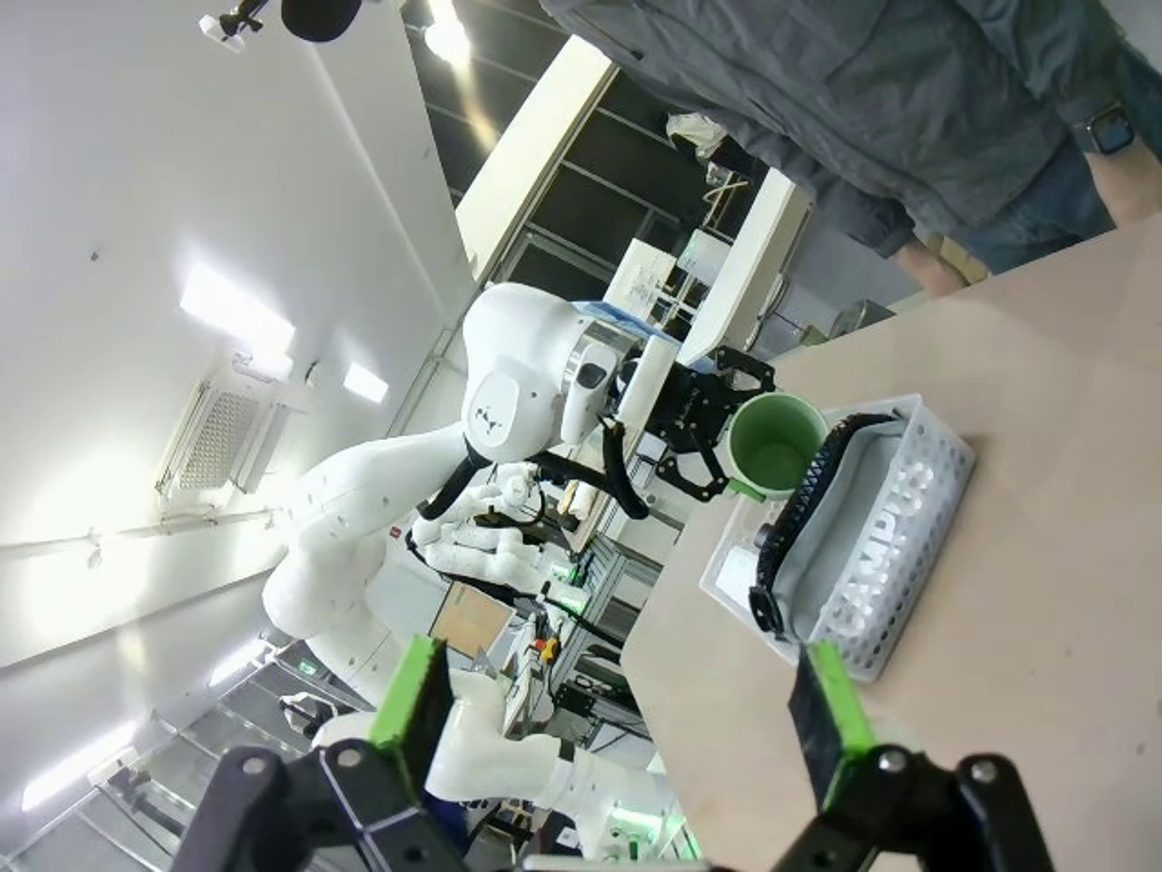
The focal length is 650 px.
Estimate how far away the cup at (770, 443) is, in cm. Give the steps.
Physical size ≈ 9.7 cm
Edge pixels: (746, 492), (794, 396)
Size in the image = √((794 − 746)² + (492 − 396)²) = 107 px
Depth = focal length × physical size ÷ size in the image = 650 × 9.7 ÷ 107 = 58.9 cm
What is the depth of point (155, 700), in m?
2.993
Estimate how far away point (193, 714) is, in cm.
346.1
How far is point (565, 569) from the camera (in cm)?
254.9
